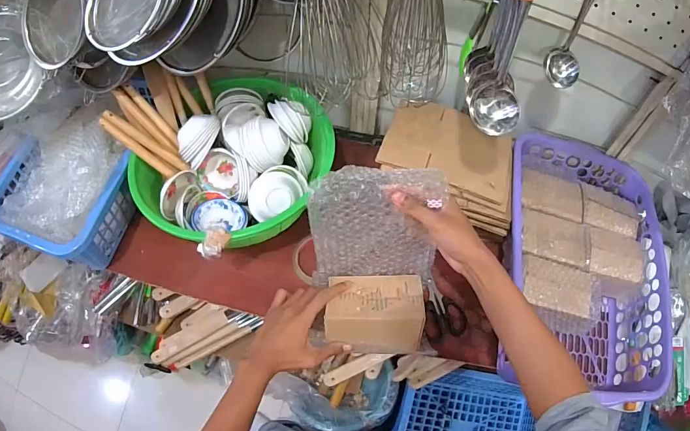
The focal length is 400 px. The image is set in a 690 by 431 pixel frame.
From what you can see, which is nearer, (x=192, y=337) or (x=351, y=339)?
(x=351, y=339)

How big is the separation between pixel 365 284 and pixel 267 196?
0.661 ft

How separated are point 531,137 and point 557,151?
7.1 centimetres

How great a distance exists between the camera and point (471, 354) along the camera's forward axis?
60.2cm

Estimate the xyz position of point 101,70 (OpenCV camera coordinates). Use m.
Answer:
(-0.394, -0.248, 0.544)

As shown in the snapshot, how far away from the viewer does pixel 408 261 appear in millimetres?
555

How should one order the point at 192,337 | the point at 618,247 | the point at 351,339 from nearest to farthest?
1. the point at 351,339
2. the point at 618,247
3. the point at 192,337

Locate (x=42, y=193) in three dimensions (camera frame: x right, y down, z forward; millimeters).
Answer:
(-542, -50, 573)

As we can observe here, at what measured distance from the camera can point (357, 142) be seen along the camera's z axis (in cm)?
85.0

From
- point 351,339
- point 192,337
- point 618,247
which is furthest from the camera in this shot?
point 192,337

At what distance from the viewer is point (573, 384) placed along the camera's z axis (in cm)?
37.0

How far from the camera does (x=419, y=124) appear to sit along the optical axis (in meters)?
0.66

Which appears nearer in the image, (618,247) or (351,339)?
(351,339)

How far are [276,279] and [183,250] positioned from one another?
178 millimetres

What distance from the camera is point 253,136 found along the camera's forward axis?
0.61m

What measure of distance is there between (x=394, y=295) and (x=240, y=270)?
0.940 feet

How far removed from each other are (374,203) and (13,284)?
110.9 cm

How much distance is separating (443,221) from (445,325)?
0.24 metres

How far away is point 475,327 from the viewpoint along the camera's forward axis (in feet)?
2.09

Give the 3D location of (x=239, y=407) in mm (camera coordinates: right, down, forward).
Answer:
(-121, 225, 420)

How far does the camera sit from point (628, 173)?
67.7cm

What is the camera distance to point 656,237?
573 millimetres
